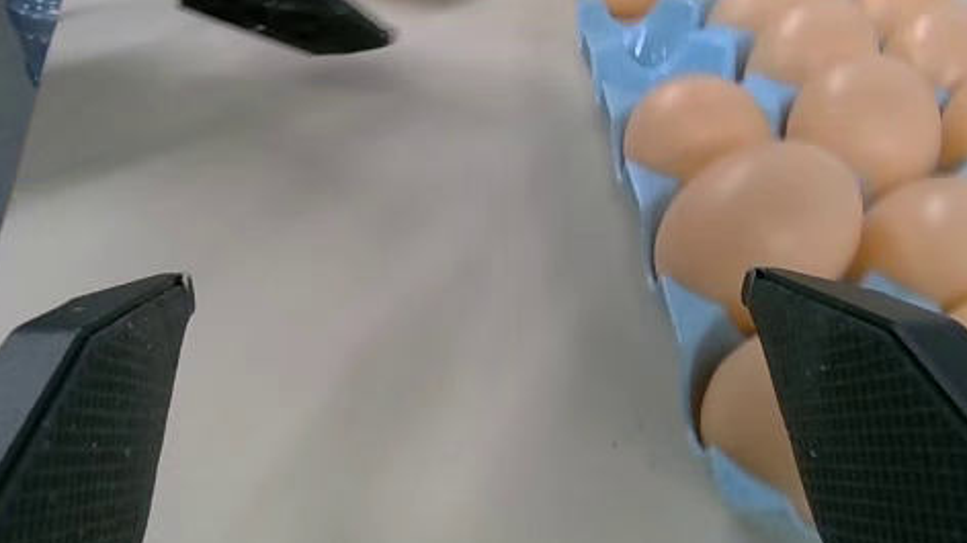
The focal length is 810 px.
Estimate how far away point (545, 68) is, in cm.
34.3
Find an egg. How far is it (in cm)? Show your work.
Location: (777, 203)
Edge pixels: (678, 280), (851, 173)
Size in the image = √((851 - 678)² + (280 - 173)²) = 203 px
Real size ≈ 4.9 cm
Depth = focal length × real size / size in the image = 810 × 4.9 / 203 = 19.6 cm
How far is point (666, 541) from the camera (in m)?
0.169
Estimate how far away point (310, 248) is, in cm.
24.7
